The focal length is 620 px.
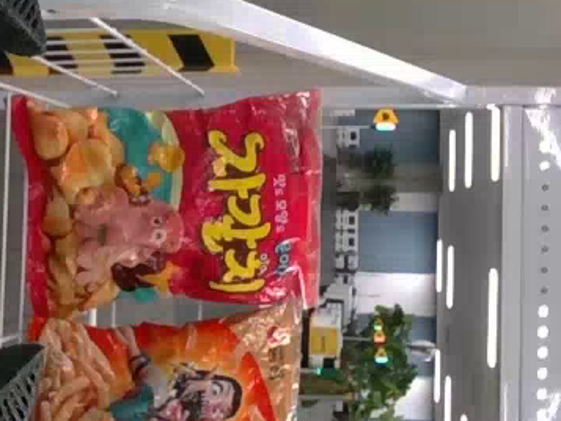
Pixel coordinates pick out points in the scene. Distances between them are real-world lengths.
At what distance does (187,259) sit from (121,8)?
22.3 cm

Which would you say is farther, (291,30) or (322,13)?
(322,13)

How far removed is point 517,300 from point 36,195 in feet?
1.21

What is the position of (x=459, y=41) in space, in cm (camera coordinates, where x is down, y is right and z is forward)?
(-40.4, 42.8, 146.1)

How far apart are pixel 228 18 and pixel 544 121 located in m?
0.30

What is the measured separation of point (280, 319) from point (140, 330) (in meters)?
0.11

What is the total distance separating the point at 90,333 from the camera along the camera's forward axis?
451 mm

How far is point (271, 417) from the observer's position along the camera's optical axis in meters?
0.48

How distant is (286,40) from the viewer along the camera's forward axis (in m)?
0.32

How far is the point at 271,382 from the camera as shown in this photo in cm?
48.2

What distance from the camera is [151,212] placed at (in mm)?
434

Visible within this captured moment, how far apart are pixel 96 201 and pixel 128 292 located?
0.253ft

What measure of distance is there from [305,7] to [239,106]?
114.3 cm

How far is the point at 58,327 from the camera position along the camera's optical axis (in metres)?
0.44

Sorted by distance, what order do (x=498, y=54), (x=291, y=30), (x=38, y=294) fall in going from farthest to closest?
(x=498, y=54) → (x=38, y=294) → (x=291, y=30)

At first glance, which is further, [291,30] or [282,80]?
[282,80]

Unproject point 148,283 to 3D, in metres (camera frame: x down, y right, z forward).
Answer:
(0.055, -0.099, 0.465)

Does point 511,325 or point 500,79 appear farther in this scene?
point 500,79

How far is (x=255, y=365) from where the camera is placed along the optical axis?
1.555 feet

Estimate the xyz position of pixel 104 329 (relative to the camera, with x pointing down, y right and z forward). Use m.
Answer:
(0.088, -0.130, 0.459)

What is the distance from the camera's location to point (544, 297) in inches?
18.79

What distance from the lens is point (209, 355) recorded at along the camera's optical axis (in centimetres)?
45.9

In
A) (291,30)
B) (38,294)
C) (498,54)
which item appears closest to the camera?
(291,30)
